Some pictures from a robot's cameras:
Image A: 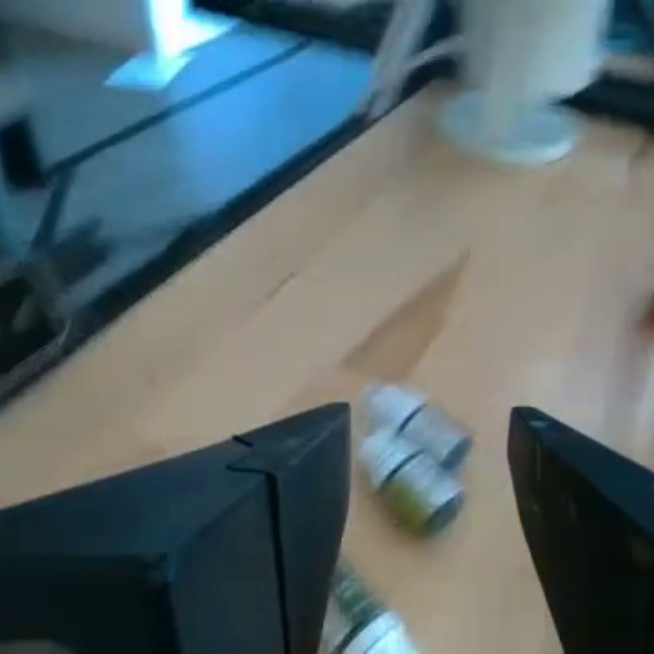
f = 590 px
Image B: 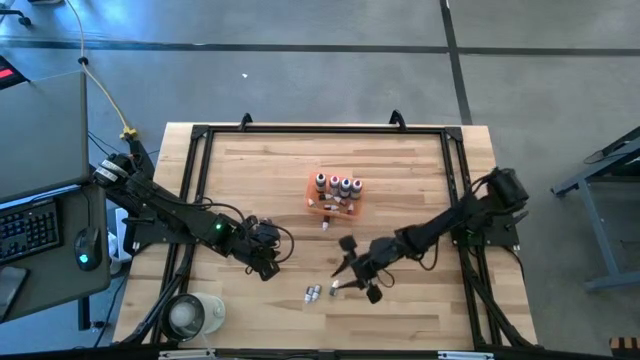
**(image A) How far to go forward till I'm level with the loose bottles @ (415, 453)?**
0.09 m

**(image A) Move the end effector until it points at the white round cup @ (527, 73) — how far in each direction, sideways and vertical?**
Right by 0.08 m, up by 0.08 m

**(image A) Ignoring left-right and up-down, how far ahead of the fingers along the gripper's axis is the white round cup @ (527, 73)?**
0.31 m

